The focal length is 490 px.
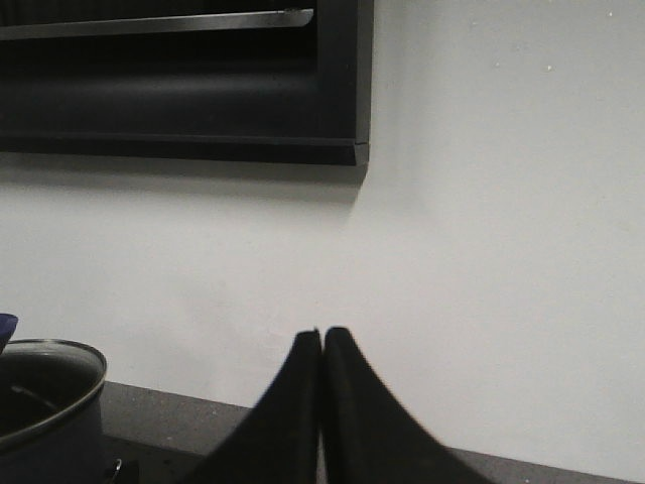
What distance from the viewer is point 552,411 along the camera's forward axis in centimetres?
50.0

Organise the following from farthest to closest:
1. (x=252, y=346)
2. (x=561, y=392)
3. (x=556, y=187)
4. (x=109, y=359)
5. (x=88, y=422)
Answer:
(x=109, y=359) > (x=252, y=346) > (x=561, y=392) > (x=556, y=187) > (x=88, y=422)

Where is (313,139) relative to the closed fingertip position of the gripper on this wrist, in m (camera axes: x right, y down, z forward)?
(-0.012, -0.113, 0.318)

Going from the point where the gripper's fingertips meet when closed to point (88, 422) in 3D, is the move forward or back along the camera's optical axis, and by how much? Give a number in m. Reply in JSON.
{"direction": "forward", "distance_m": 0.236}

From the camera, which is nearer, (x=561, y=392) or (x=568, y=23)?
(x=568, y=23)

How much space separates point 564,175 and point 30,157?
61.7cm

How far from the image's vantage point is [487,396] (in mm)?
516

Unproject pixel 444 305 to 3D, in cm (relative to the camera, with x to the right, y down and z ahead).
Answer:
(12.2, 7.6, 50.9)

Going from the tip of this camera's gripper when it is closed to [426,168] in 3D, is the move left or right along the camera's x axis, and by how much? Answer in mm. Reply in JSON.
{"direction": "right", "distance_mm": 98}

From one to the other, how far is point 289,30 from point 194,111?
127mm

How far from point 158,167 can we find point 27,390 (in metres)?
0.272

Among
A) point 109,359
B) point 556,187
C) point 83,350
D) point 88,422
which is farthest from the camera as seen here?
point 109,359

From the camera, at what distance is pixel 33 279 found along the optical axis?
66.5 cm

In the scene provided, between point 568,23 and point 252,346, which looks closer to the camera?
point 568,23

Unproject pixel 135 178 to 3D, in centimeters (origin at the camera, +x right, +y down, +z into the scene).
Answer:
(-22.7, -6.3, 58.9)

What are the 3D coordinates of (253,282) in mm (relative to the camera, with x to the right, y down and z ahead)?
(-85, 59, 570)

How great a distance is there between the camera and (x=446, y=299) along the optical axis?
0.507 metres

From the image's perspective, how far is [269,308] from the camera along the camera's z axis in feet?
1.873

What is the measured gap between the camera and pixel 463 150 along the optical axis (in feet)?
1.556

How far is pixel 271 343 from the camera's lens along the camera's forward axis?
0.580 meters

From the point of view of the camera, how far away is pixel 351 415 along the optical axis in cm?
7.7

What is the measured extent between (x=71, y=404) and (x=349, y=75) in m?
0.327

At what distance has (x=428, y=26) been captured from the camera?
46.0cm

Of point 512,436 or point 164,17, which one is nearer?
point 164,17

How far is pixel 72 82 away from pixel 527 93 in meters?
0.467

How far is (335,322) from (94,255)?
0.321m

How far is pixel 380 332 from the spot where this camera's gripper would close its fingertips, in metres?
0.430
